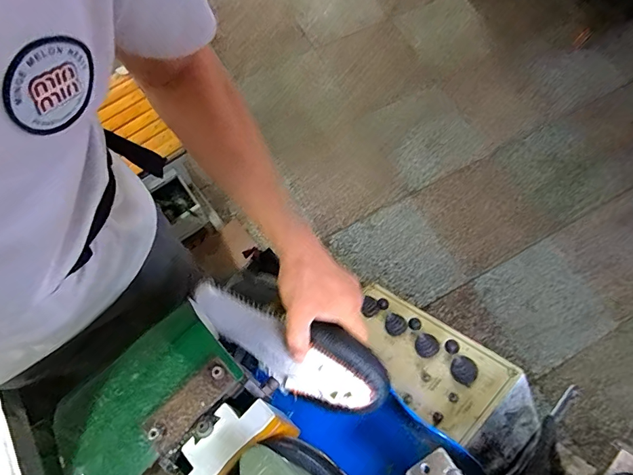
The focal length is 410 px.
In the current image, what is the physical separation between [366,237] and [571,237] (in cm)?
77.3

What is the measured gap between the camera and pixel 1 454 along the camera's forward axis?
2.098ft

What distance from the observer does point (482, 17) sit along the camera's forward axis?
77.40 inches

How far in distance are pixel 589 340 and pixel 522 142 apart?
0.78m

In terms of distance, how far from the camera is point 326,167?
5.380 ft

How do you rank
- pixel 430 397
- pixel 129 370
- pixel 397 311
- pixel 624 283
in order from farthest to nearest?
pixel 624 283 > pixel 397 311 > pixel 430 397 > pixel 129 370

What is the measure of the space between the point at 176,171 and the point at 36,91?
1163 millimetres

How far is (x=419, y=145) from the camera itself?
1.68 metres

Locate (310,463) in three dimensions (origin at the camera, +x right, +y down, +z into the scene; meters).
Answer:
(-0.005, 0.187, 0.342)

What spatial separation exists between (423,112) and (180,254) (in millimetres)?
1318

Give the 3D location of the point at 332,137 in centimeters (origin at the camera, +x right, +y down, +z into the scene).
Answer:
(6.4, -40.4, 167.5)

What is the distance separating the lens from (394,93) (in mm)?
1783

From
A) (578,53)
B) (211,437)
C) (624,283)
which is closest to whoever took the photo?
(211,437)

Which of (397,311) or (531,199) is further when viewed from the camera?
(531,199)

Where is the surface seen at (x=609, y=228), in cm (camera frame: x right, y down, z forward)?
(111.4, -3.5, 157.5)

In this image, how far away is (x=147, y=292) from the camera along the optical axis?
744mm

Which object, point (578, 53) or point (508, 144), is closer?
point (508, 144)

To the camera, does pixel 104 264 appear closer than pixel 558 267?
Yes

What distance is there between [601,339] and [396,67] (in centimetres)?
132.6

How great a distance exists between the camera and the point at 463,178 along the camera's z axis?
5.368 ft

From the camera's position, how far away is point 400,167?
1642 mm

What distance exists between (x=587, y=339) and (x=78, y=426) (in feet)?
5.07

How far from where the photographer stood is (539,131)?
167.8 centimetres
